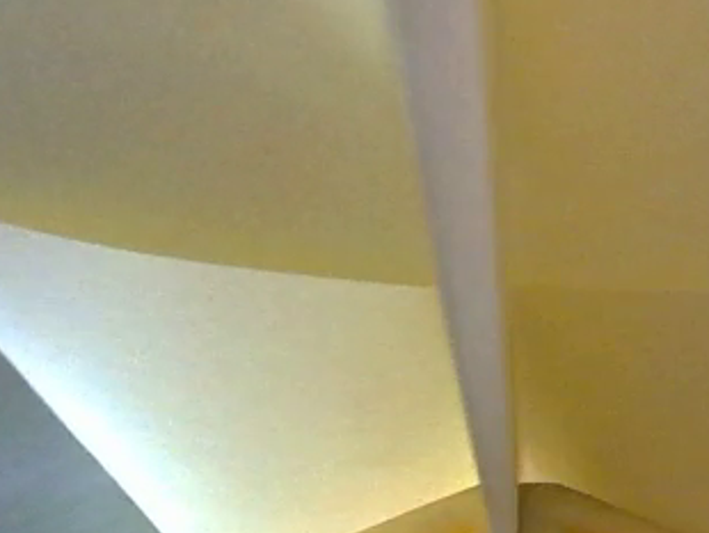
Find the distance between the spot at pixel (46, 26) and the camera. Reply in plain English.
The camera is separated from the spot at pixel (46, 26) by 0.071 m.

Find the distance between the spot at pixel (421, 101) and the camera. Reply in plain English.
The camera is separated from the spot at pixel (421, 101) by 0.074 m.

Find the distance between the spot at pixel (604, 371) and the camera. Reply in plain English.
The camera is separated from the spot at pixel (604, 371) by 0.072 m.

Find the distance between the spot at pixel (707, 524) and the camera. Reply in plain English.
The camera is separated from the spot at pixel (707, 524) by 0.081 m.

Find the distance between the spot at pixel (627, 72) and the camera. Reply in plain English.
The camera is separated from the spot at pixel (627, 72) by 0.071 m.

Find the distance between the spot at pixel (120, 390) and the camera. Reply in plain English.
The camera is separated from the spot at pixel (120, 390) by 0.083 m.

